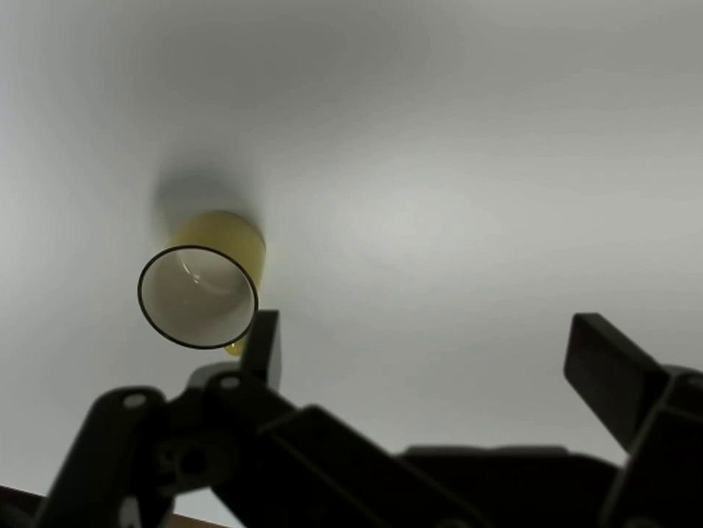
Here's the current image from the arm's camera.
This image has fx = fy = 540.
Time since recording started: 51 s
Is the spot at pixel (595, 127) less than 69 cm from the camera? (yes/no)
yes

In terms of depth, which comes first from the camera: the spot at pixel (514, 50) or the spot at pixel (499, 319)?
the spot at pixel (514, 50)

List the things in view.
Mug, black gripper, white surface

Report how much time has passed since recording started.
51 s

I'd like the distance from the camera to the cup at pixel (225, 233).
approx. 43.2 cm

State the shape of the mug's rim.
The mug's rim is round.

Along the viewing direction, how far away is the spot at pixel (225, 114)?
approx. 42.9 cm

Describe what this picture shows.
A yellow enamel-style mug with a dark rim and a white interior stands on a plain white surface, with a black robotic gripper in the foreground.

